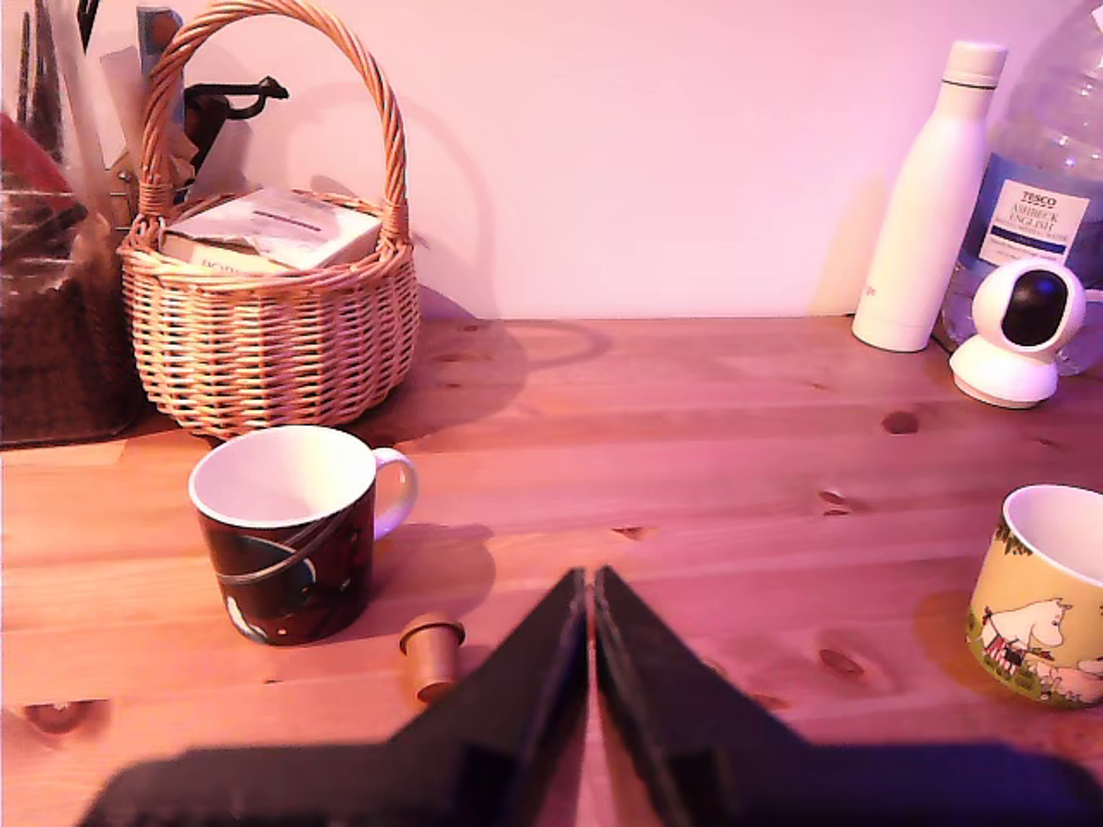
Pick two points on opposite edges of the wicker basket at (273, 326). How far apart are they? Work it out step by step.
Actual size ≈ 15.7 cm
Edge pixels: (133, 228), (406, 203)
Apparent size = √((406 - 133)² + (228 - 203)²) = 274 px
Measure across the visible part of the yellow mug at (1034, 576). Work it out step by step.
Actual size ≈ 10.2 cm
Edge pixels: (1034, 485), (1034, 700)
Apparent size = 700 - 485 = 215 px
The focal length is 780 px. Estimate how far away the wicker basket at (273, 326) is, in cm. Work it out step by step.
Distance = focal length · actual size / apparent size = 780 · 15.7 / 274 = 44.7 cm
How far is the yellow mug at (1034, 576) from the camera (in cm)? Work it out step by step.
Distance = focal length · actual size / apparent size = 780 · 10.2 / 215 = 37.0 cm
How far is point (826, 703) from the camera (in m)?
0.363
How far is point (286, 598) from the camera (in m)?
0.350
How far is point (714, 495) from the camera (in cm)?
49.7
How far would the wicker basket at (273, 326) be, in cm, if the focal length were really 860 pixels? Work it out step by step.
Distance = focal length · actual size / apparent size = 860 · 15.7 / 274 = 49.3 cm
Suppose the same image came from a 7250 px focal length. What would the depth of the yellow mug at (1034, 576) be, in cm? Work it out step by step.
Distance = focal length · actual size / apparent size = 7250 · 10.2 / 215 = 344.0 cm
